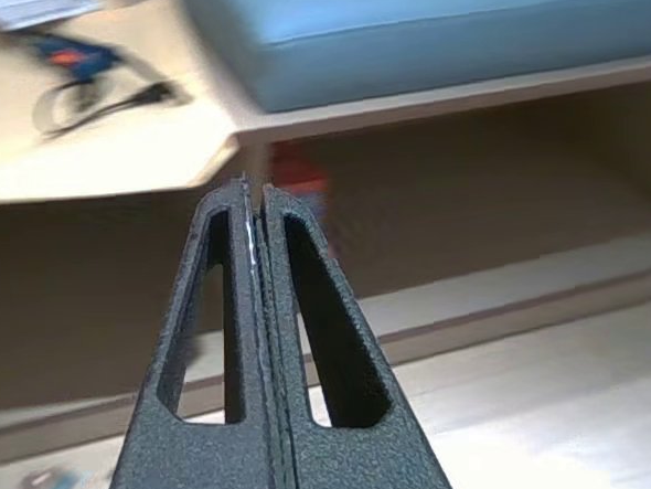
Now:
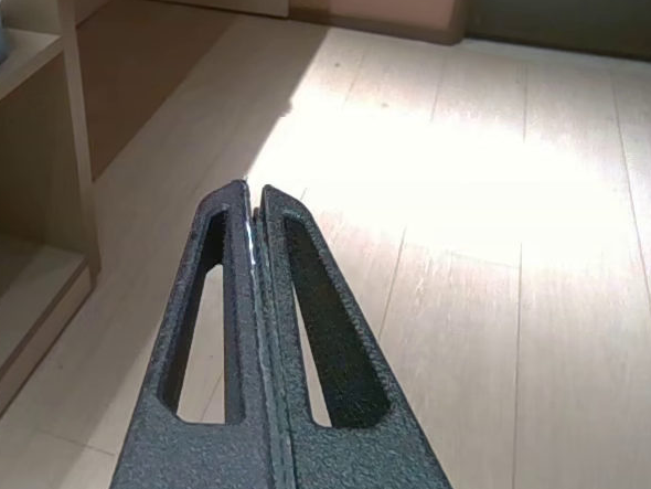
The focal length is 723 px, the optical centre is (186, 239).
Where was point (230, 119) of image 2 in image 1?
hidden
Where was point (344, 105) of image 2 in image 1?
hidden
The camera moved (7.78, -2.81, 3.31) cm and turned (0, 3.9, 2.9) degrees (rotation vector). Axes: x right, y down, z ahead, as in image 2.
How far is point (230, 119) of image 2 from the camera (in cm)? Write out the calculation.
Same point in image 1: hidden, so can't triangulate
Depth ≈ 150.1 cm
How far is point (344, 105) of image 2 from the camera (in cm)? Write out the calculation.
Same point in image 1: hidden, so can't triangulate
Depth ≈ 155.2 cm
